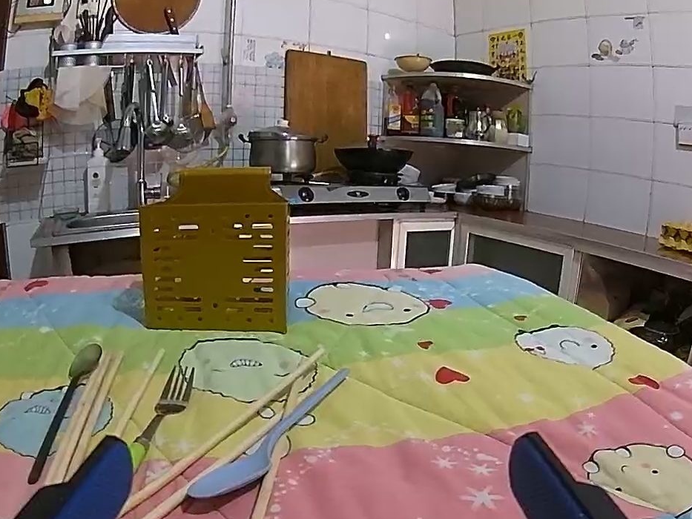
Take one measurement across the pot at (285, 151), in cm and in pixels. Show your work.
Real span ≈ 27.6 cm
Opposite edges: (243, 135), (315, 158)
Apparent span = √((315 - 243)² + (158 - 135)²) = 76 px
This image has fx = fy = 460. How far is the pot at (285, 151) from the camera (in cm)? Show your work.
Distance from the camera = focal length × real span / apparent span = 460 × 27.6 / 76 = 167.1 cm
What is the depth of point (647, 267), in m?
1.12
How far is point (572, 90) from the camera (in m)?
1.75
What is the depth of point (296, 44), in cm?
184.8
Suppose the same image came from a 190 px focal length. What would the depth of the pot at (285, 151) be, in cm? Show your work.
Distance from the camera = focal length × real span / apparent span = 190 × 27.6 / 76 = 69.0 cm
